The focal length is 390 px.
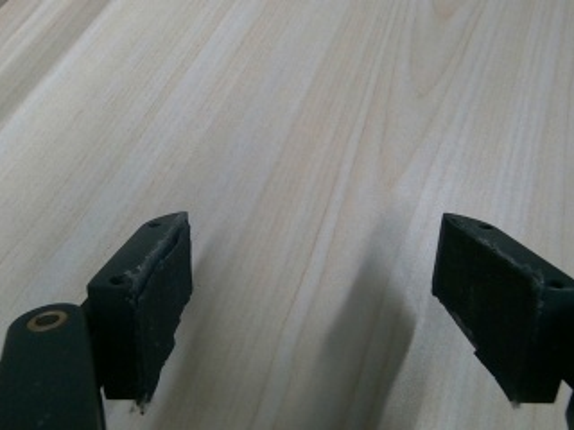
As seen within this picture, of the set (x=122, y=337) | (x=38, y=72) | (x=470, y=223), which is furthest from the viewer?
(x=38, y=72)

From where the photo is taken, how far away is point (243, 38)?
0.481 ft

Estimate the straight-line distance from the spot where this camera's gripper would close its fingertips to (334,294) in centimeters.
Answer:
1.8

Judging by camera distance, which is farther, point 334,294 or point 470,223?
point 334,294

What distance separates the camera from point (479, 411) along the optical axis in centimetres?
11.0

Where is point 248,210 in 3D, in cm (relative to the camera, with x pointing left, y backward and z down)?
(1.2, -12.3, -0.1)

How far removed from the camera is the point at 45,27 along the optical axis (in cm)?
13.8

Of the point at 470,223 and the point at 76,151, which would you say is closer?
the point at 470,223

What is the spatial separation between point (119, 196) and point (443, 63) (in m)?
0.130

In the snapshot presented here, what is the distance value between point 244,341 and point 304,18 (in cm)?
12.3

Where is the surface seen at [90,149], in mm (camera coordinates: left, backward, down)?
(63, -123, -21)

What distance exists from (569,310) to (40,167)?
5.47 inches

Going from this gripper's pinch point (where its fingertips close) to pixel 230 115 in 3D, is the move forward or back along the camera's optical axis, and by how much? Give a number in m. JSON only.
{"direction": "forward", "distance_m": 0.020}

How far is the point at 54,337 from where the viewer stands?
0.059 m

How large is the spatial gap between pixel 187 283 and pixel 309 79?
0.285 feet

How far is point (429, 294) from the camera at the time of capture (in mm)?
120

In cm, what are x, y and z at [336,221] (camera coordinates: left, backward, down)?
(-1.6, -12.5, 0.2)

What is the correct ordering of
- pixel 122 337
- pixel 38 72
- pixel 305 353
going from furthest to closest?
pixel 38 72 > pixel 305 353 > pixel 122 337

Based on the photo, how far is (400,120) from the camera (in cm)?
14.2

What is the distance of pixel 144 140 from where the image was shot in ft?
0.416

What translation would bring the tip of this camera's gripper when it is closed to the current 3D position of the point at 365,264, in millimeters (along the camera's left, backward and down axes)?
(-17, -7, 8)

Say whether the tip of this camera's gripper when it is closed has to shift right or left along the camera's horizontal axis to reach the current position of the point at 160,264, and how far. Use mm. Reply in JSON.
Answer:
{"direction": "left", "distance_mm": 32}

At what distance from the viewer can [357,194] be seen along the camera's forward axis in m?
0.129

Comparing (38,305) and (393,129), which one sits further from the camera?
(393,129)

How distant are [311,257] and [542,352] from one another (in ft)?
0.212

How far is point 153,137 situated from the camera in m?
0.128

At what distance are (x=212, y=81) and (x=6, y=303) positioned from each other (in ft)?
0.309
